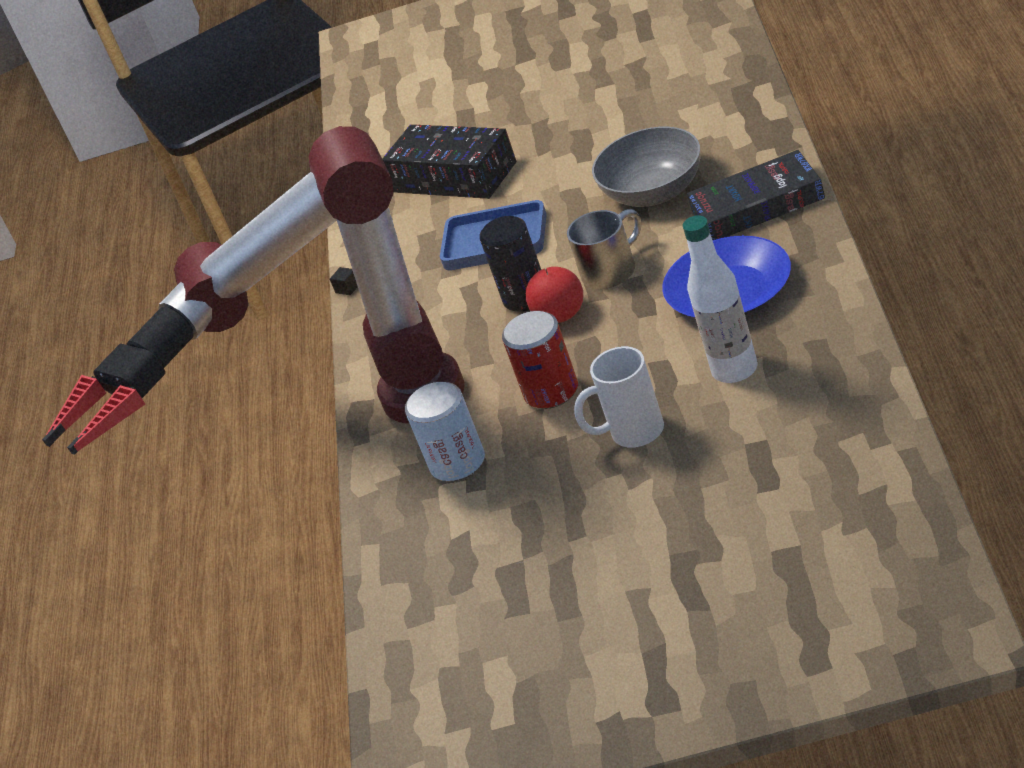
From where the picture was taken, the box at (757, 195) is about 2.71 m away.
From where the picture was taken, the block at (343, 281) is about 2.84 m away.
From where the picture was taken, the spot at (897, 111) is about 4.13 m away.
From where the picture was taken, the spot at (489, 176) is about 2.94 m away.
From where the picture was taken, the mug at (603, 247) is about 2.66 m away.
